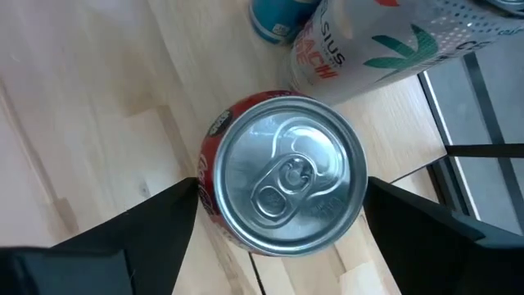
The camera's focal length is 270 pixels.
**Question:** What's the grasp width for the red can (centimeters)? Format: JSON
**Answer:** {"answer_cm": 6.0}

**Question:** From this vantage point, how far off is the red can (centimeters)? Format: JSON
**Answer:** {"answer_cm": 9.2}

